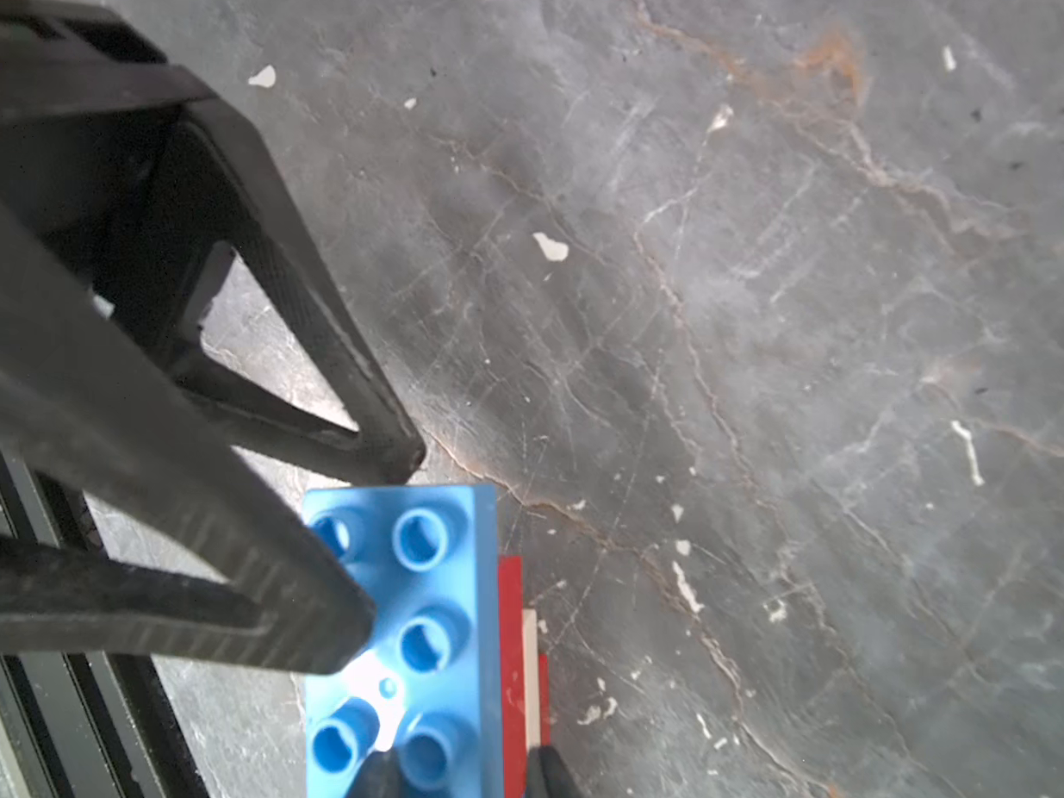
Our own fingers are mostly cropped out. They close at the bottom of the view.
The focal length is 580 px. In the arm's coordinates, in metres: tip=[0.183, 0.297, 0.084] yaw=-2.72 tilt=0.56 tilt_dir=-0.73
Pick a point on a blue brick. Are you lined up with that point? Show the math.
Blue brick: pixel (412, 698)
Going straight down, the gripper lands at: (465, 778)
Error right in the picture ≈ -0.009 m
Error up in the picture ≈ 0.012 m
Picture right, in the arm's axes = (cos(yaw), sin(yaw)) = (cos(-2.72), sin(-2.72)) = (-0.912, -0.409)
Picture up, in the arm's axes = (-sin(yaw), cos(yaw)) = (0.409, -0.912)
Move = error right * picture right + error up * picture up = -0.009 * (-0.912, -0.409) + 0.012 * (0.409, -0.912) = (0.013, -0.007) m
Target = tip + move = (0.183, 0.297) + (0.013, -0.007) = (0.196, 0.290) m
Distance to move = sqrt(0.013^2 + (-0.007)^2) = 0.015 m
Lined up (within 0.02 m)? 0.015 < 0.02, so yes
